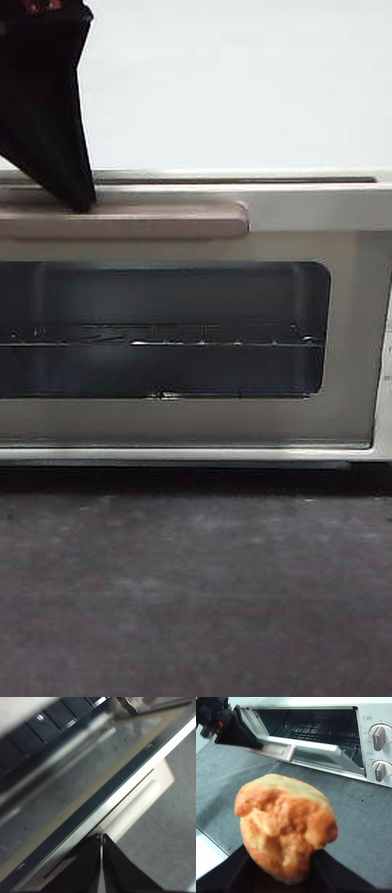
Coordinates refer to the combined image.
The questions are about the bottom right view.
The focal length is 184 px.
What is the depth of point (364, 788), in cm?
40.5
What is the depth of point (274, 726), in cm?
50.9
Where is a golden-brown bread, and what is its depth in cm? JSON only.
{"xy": [284, 823], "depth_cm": 7.9}
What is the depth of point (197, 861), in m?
0.476
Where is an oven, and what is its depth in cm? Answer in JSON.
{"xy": [386, 713], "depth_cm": 24.3}
